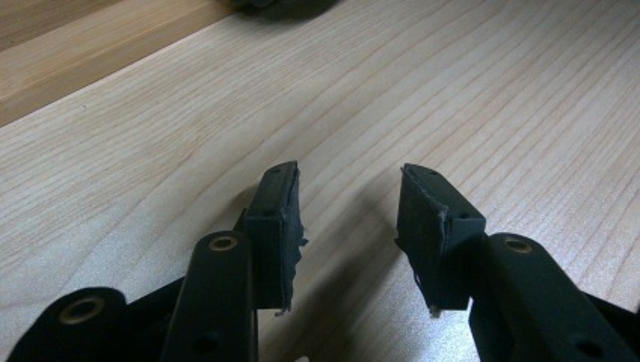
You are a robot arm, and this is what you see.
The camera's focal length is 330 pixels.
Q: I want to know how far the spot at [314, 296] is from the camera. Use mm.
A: 102mm
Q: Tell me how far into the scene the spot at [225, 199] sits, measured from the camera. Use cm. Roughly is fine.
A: 11cm
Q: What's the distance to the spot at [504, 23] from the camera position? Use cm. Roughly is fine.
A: 16cm
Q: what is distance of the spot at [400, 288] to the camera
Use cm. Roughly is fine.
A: 10cm
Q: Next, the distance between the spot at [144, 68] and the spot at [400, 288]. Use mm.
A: 128mm
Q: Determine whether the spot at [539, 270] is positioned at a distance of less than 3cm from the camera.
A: no
